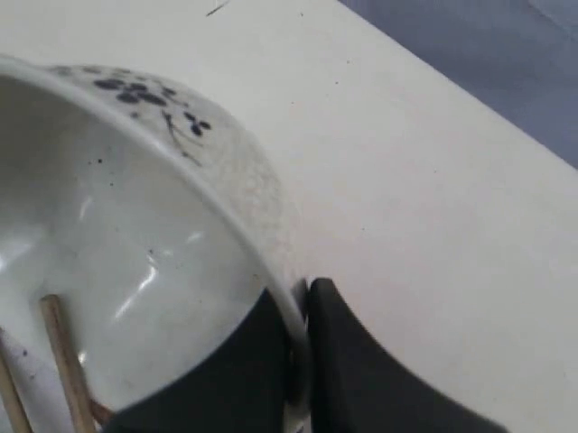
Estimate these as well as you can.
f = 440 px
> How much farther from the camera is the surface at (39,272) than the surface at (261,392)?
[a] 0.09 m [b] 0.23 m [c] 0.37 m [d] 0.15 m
a
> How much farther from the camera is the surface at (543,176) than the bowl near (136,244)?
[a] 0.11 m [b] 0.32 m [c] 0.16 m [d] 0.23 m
c
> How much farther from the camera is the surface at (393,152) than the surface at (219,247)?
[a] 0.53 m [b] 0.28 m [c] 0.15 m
c
